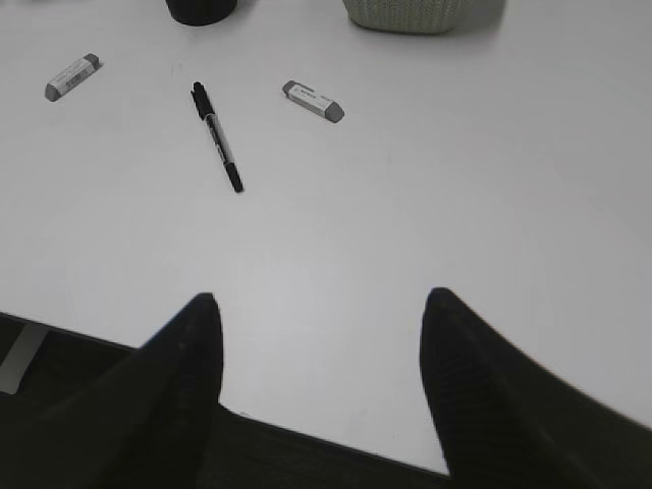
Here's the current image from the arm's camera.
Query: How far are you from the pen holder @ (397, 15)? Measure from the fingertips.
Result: About 0.442 m straight-line.
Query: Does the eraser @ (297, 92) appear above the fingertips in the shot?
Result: Yes.
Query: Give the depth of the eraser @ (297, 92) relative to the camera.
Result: Looks like 0.468 m.
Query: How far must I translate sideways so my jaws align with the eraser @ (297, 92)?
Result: Best guess: 0.016 m to the left.
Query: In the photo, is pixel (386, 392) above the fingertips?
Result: No.
